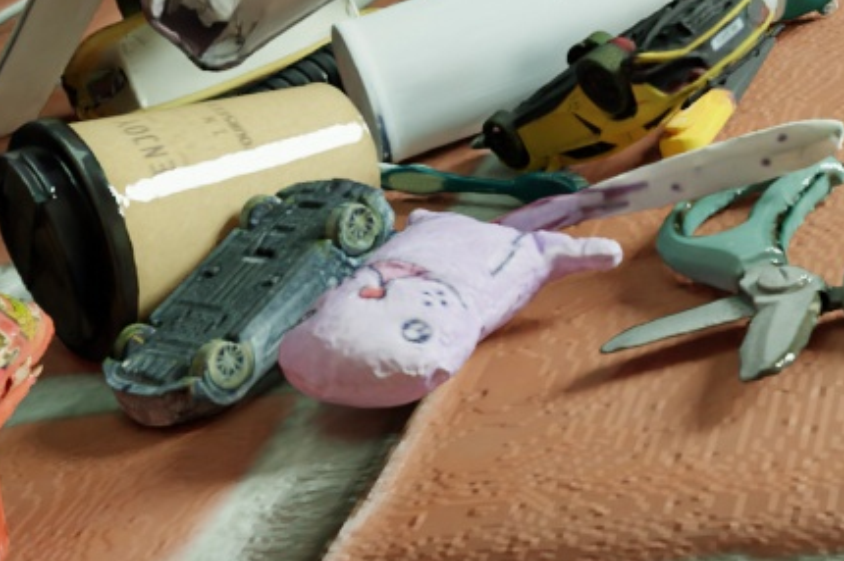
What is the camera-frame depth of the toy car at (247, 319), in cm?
61.8
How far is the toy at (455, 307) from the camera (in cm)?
56.1
